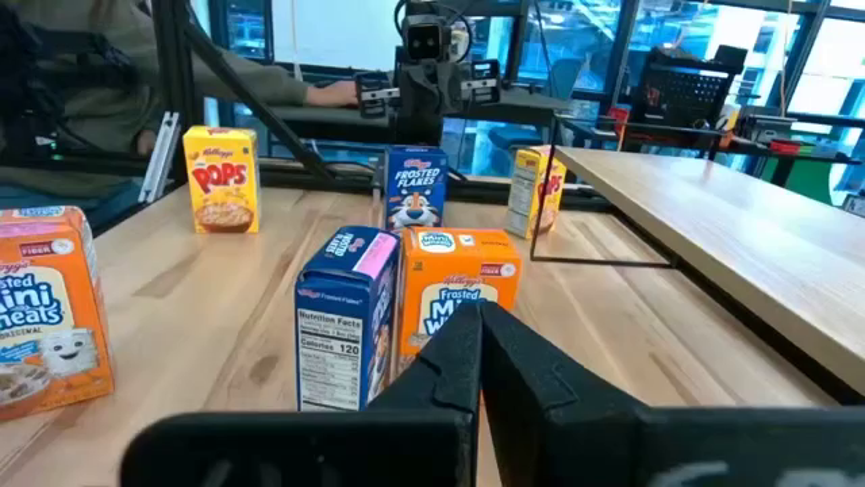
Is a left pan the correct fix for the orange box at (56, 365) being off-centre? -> yes
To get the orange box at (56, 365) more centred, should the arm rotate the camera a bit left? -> yes
